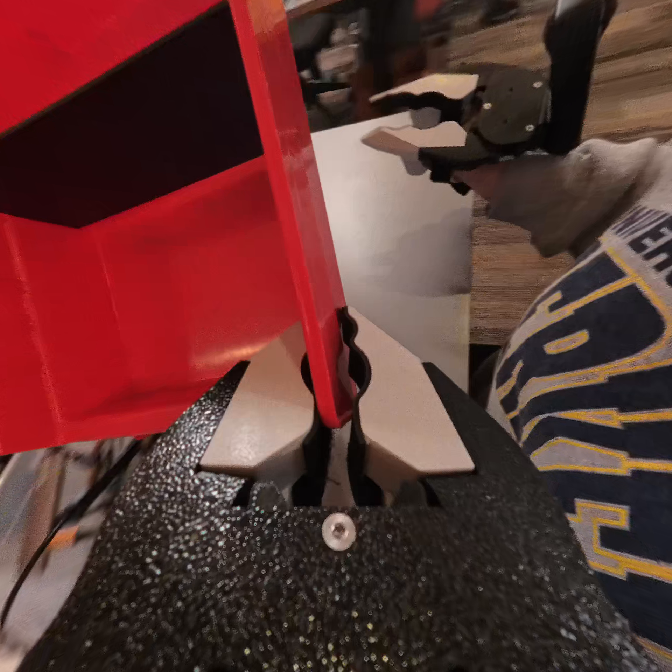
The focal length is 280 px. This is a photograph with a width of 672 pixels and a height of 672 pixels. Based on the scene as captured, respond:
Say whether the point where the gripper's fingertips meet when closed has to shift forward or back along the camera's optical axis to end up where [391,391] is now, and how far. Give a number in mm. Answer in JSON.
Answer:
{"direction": "back", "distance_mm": 68}

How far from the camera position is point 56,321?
7.68 inches

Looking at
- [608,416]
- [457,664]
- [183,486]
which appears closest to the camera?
[457,664]

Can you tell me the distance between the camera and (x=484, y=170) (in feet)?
0.959

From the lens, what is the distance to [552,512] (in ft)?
0.185

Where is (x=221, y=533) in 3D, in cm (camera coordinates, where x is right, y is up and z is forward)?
(-2.0, -3.4, 4.9)

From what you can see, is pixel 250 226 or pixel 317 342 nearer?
pixel 317 342

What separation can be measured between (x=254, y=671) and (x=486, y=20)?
3.192m

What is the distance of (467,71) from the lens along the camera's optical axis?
265 mm

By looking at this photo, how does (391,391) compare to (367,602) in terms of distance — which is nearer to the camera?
(367,602)

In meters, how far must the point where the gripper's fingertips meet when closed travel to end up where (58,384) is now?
0.196

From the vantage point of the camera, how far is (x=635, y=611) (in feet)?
0.402

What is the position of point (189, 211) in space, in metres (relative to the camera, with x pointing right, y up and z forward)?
(-0.104, 0.089, 0.200)

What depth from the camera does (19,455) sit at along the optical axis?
37.2 centimetres

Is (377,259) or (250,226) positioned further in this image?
(377,259)

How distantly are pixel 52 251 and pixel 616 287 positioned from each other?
383 mm

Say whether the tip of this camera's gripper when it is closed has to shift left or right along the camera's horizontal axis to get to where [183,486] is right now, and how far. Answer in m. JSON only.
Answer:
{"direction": "left", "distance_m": 0.033}

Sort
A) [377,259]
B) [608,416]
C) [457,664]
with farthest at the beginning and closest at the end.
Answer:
[377,259], [608,416], [457,664]

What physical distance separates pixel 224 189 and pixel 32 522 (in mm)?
441

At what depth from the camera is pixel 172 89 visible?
0.125 metres

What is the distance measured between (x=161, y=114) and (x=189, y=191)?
65 mm

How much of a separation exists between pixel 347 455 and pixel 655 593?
20.5 centimetres

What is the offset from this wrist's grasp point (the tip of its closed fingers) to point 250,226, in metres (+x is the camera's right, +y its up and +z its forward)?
(-0.058, 0.059, 0.039)

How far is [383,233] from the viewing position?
0.409 metres

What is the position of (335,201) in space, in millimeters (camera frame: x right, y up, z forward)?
(-1, 228, 476)

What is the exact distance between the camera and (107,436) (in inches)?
6.91

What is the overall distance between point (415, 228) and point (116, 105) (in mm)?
344
